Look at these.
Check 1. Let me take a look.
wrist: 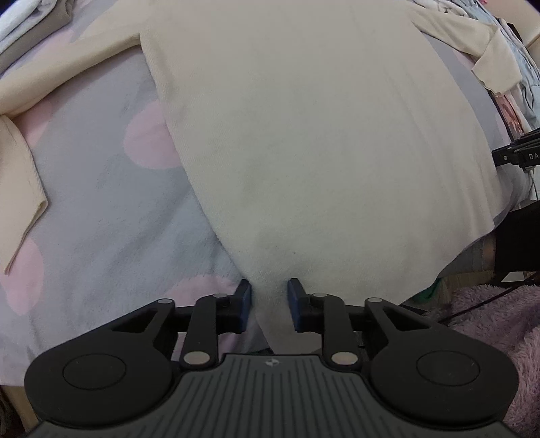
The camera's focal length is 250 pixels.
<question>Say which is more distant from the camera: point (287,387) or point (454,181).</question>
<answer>Point (454,181), it's more distant.</answer>
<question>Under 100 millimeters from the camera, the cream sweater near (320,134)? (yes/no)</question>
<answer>No</answer>
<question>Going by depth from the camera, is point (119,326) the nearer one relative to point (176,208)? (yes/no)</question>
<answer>Yes</answer>
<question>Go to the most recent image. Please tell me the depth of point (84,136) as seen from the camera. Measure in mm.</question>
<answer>Maybe 159 millimeters.</answer>
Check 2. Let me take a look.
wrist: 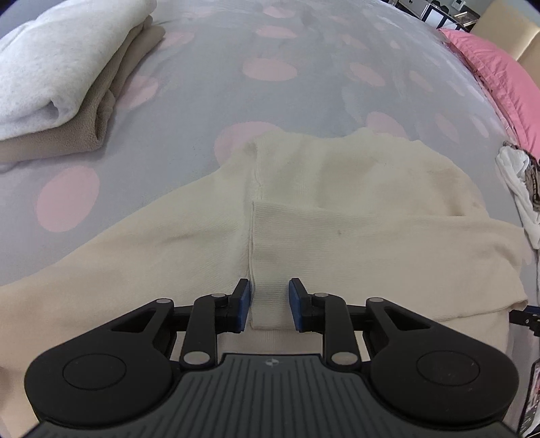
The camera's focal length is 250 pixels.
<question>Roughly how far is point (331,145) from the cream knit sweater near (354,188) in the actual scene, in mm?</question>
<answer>I'd say 47 millimeters.</answer>
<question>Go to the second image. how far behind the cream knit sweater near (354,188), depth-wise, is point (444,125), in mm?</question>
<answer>The gap is 129 millimeters.</answer>
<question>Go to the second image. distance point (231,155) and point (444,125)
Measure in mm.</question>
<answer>It comes to 391 millimeters.</answer>
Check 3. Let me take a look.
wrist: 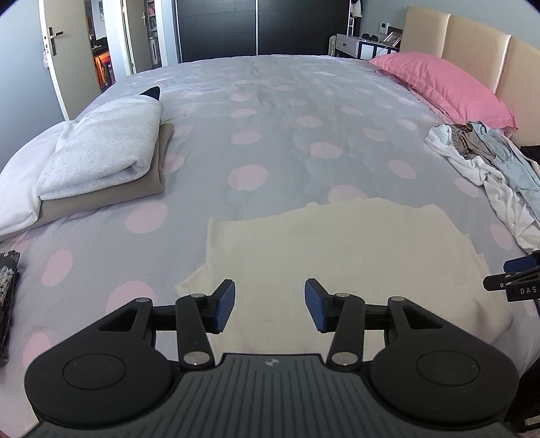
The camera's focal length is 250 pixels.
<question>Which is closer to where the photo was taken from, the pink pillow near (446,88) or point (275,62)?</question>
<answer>The pink pillow near (446,88) is nearer.</answer>
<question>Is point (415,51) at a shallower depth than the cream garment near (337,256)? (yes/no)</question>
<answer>No</answer>
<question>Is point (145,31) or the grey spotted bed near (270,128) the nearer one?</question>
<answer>The grey spotted bed near (270,128) is closer to the camera.</answer>
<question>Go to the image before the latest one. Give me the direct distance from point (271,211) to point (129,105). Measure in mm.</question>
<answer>Just about 207 millimeters.</answer>
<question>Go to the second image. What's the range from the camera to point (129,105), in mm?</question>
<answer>Somewhere near 227 millimeters.</answer>
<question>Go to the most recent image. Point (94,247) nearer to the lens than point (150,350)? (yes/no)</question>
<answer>No</answer>
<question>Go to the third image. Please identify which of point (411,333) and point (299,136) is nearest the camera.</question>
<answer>point (411,333)</answer>
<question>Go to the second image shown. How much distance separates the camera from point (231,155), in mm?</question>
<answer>I'd estimate 208 millimeters.</answer>
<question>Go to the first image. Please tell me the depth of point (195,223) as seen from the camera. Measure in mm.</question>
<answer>That's 161 millimeters.</answer>
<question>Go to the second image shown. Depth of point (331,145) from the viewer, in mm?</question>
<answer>225 millimeters, roughly.</answer>
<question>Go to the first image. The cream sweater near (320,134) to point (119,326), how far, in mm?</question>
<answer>~178 millimeters</answer>
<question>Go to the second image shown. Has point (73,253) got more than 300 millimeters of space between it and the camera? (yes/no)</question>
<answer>No</answer>
